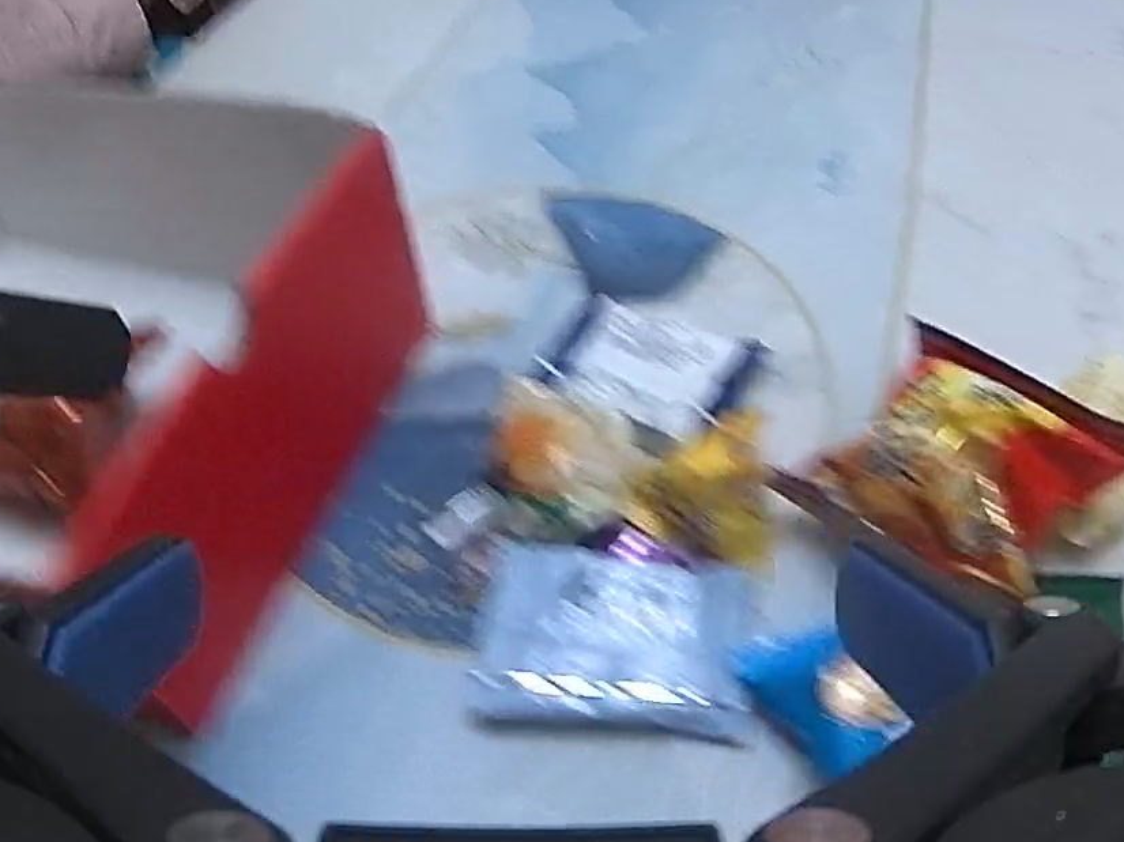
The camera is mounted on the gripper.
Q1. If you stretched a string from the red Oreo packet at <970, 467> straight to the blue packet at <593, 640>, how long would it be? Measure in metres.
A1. The distance is about 0.131m.

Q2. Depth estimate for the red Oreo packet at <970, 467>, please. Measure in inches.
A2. It's 11.5in away.

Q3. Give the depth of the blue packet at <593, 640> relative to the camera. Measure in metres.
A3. I'd estimate 0.309m.

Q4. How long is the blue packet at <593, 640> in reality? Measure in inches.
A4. around 3.2in

